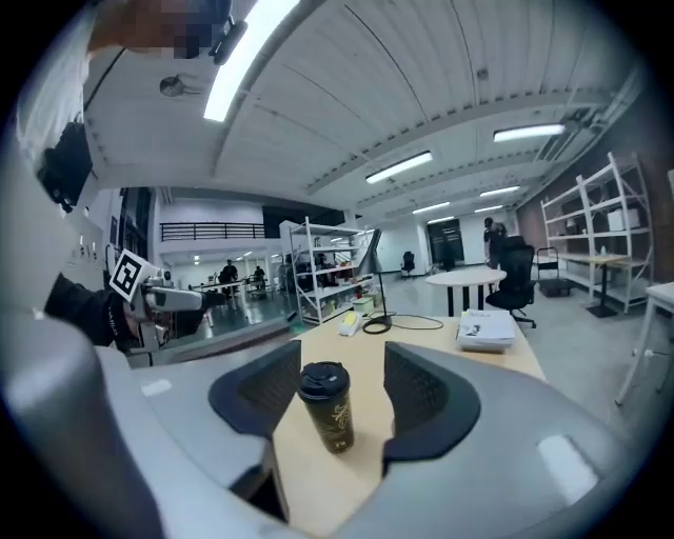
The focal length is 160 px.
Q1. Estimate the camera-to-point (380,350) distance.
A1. 0.58 m

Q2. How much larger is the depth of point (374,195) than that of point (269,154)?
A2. 2.06 m

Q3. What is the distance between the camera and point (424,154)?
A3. 1.80 m

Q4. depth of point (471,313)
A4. 0.56 m

